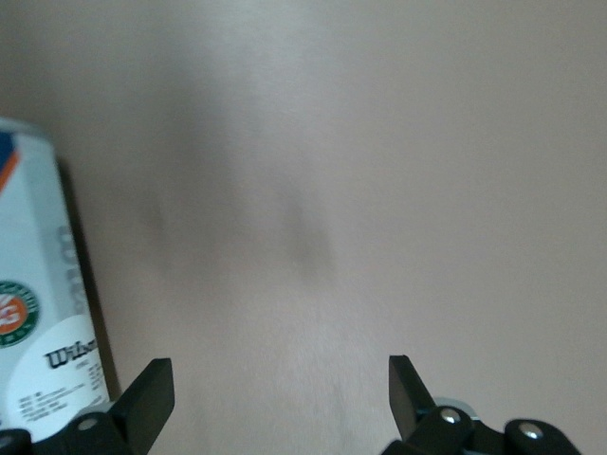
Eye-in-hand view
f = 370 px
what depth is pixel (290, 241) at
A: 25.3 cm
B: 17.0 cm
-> A: 25.3 cm
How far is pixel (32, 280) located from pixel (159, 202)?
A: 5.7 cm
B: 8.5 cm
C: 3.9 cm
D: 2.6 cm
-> B: 8.5 cm
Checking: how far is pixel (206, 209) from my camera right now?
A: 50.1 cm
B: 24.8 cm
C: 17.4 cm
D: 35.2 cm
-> B: 24.8 cm
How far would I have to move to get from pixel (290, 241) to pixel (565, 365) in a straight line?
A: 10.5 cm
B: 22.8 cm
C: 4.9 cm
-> B: 22.8 cm
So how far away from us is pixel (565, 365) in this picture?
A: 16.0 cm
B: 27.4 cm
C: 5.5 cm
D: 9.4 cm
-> B: 27.4 cm
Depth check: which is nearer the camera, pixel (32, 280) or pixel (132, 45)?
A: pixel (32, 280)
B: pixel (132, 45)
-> A: pixel (32, 280)
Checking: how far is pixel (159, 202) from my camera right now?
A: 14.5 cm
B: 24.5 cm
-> B: 24.5 cm
